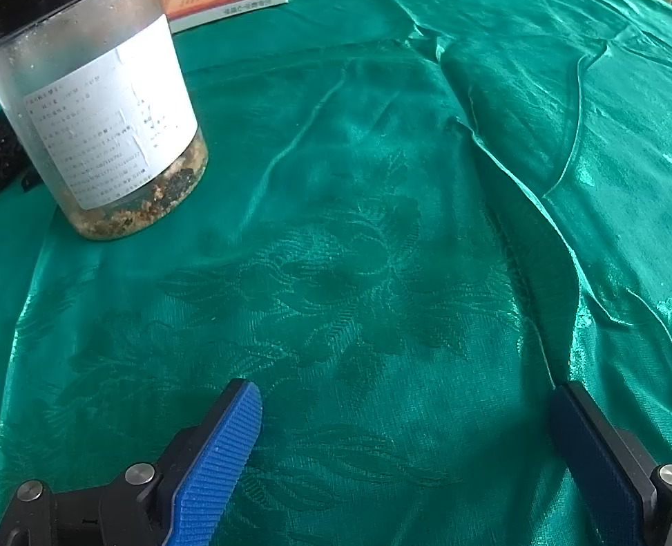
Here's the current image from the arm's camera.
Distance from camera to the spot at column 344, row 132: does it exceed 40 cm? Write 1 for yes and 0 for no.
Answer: 0
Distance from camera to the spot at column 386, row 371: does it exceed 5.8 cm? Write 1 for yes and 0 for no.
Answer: 1
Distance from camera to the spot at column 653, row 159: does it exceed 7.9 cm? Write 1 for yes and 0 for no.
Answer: 1
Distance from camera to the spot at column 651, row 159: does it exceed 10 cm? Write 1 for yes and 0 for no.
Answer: 1
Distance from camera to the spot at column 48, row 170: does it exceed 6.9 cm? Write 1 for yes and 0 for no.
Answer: 1
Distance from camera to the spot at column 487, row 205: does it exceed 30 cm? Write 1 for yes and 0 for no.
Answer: 0
